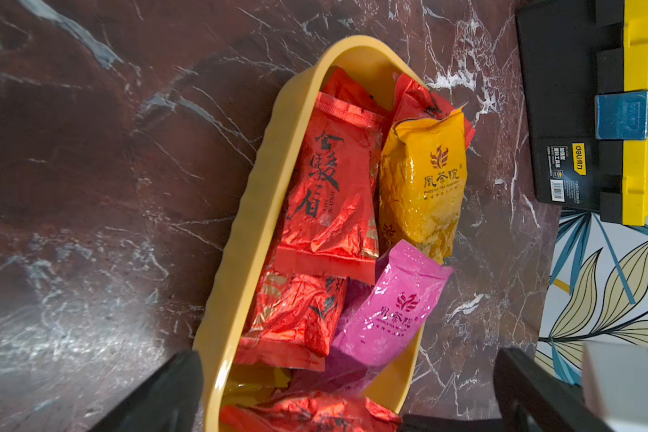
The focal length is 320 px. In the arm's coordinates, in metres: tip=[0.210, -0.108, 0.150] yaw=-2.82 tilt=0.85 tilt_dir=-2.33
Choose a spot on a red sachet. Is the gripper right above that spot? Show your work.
Red sachet: pixel (330, 240)
Going straight down, the gripper lands at: (232, 286)
Error right in the image ≈ 0.041 m
Error up in the image ≈ 0.017 m
Image right, in the arm's axes = (cos(yaw), sin(yaw)) = (cos(-2.82), sin(-2.82)) = (-0.949, -0.316)
Image up, in the arm's axes = (-sin(yaw), cos(yaw)) = (0.316, -0.949)
Move = error right * image right + error up * image up = 0.041 * (-0.949, -0.316) + 0.017 * (0.316, -0.949) = (-0.034, -0.029) m
Target = tip + move = (0.210, -0.108) + (-0.034, -0.029) = (0.176, -0.137) m
Distance to move = sqrt((-0.034)^2 + (-0.029)^2) = 0.045 m
Lined up (within 0.02 m)? 0.045 >= 0.02, so no
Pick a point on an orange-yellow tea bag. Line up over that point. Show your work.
Orange-yellow tea bag: pixel (425, 157)
Going straight down, the gripper lands at: (232, 286)
Error right in the image ≈ 0.098 m
Error up in the image ≈ 0.055 m
Image right, in the arm's axes = (cos(yaw), sin(yaw)) = (cos(-2.82), sin(-2.82)) = (-0.949, -0.316)
Image up, in the arm's axes = (-sin(yaw), cos(yaw)) = (0.316, -0.949)
Move = error right * image right + error up * image up = 0.098 * (-0.949, -0.316) + 0.055 * (0.316, -0.949) = (-0.076, -0.083) m
Target = tip + move = (0.210, -0.108) + (-0.076, -0.083) = (0.134, -0.191) m
Distance to move = sqrt((-0.076)^2 + (-0.083)^2) = 0.113 m
Already lined up (within 0.02 m)? 0.113 >= 0.02, so no
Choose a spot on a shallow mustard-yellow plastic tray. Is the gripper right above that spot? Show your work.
Shallow mustard-yellow plastic tray: pixel (362, 55)
Going straight down, the gripper lands at: (232, 286)
Error right in the image ≈ 0.093 m
Error up in the image ≈ 0.114 m
Image right, in the arm's axes = (cos(yaw), sin(yaw)) = (cos(-2.82), sin(-2.82)) = (-0.949, -0.316)
Image up, in the arm's axes = (-sin(yaw), cos(yaw)) = (0.316, -0.949)
Move = error right * image right + error up * image up = 0.093 * (-0.949, -0.316) + 0.114 * (0.316, -0.949) = (-0.052, -0.138) m
Target = tip + move = (0.210, -0.108) + (-0.052, -0.138) = (0.158, -0.246) m
Distance to move = sqrt((-0.052)^2 + (-0.138)^2) = 0.147 m
Lined up (within 0.02 m)? 0.147 >= 0.02, so no
